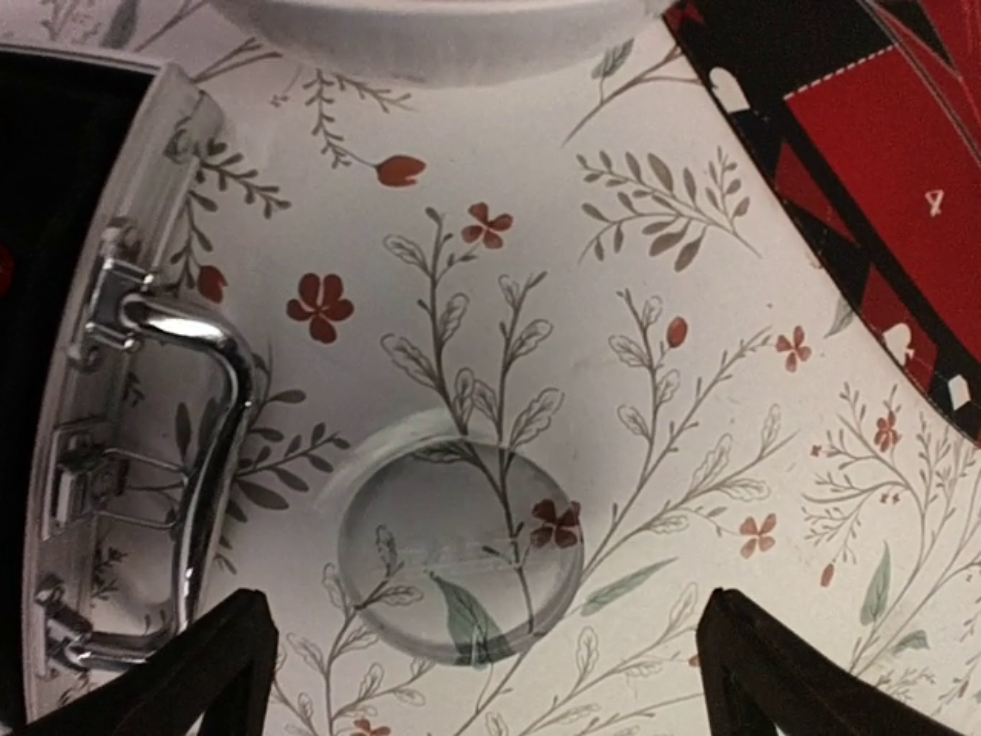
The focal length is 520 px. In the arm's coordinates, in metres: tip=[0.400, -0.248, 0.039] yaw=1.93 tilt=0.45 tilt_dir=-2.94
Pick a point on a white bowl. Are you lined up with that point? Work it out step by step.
White bowl: at (417, 42)
Going straight down, the gripper lands at: (478, 565)
Error right in the picture ≈ -0.012 m
Error up in the picture ≈ 0.103 m
Picture right, in the arm's axes = (cos(yaw), sin(yaw)) = (cos(1.93), sin(1.93)) = (-0.352, 0.936)
Picture up, in the arm's axes = (-sin(yaw), cos(yaw)) = (-0.936, -0.352)
Move = error right × picture right + error up × picture up = -0.012 × (-0.352, 0.936) + 0.103 × (-0.936, -0.352) = (-0.092, -0.047) m
Goal = tip + move = (0.400, -0.248) + (-0.092, -0.047) = (0.308, -0.295) m
Distance to move = √((-0.092)² + (-0.047)²) = 0.103 m
Lined up (within 0.02 m)? 0.103 ≥ 0.02, so no
